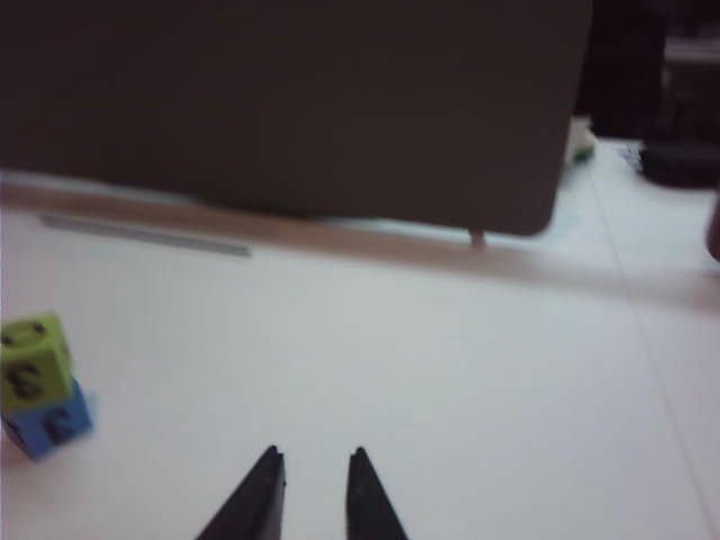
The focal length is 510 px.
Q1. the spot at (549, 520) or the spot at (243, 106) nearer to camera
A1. It looks like the spot at (549, 520) is nearer.

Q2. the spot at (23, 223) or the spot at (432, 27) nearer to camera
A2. It looks like the spot at (432, 27) is nearer.

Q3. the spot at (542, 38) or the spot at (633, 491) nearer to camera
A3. It looks like the spot at (633, 491) is nearer.

